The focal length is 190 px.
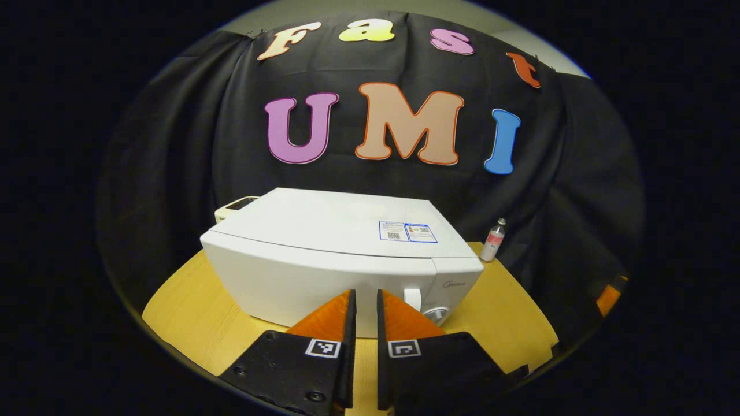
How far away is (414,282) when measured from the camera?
0.629 feet

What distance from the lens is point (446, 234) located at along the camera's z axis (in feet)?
0.872

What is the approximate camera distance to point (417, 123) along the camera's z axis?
1.689 feet

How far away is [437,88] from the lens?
0.455 meters

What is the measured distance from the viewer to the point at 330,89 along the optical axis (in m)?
0.499

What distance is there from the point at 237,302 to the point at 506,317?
2.022 ft

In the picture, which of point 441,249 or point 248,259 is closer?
point 248,259

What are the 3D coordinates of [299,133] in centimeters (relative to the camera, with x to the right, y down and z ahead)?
(-25.8, -33.1, 59.1)

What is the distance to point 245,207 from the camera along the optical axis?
285 millimetres

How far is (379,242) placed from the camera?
0.230m

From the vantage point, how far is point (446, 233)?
27.0cm

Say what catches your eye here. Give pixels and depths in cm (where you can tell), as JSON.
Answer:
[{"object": "apparently closed microwave", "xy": [341, 254], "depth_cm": 20.1}, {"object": "light wooden table", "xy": [191, 318]}]

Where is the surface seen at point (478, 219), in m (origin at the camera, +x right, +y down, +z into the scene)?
(0.425, 0.032, 0.629)

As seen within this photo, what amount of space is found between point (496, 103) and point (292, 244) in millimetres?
801

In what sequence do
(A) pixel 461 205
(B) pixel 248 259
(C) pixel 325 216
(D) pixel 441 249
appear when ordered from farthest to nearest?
(A) pixel 461 205 → (C) pixel 325 216 → (D) pixel 441 249 → (B) pixel 248 259

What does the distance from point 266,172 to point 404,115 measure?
0.578 m

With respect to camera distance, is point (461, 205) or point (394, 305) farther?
point (461, 205)

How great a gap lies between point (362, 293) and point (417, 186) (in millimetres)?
494
